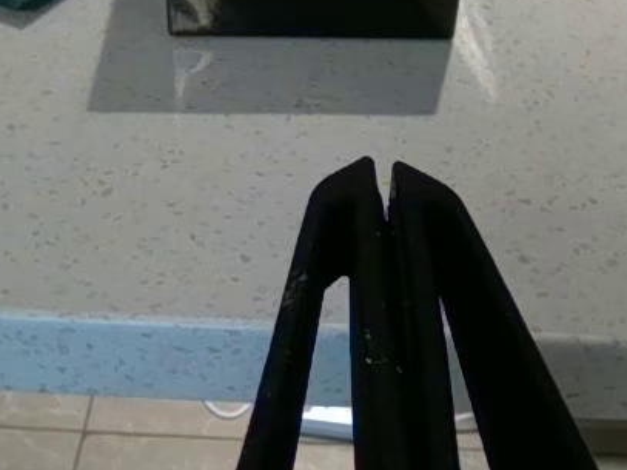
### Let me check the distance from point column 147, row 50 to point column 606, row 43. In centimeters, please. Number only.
20.6

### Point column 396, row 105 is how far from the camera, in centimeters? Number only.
41.1

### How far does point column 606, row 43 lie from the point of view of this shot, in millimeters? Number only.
453

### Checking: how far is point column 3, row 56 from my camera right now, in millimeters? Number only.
430

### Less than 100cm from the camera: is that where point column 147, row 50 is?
yes

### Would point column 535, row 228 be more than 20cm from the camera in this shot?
yes

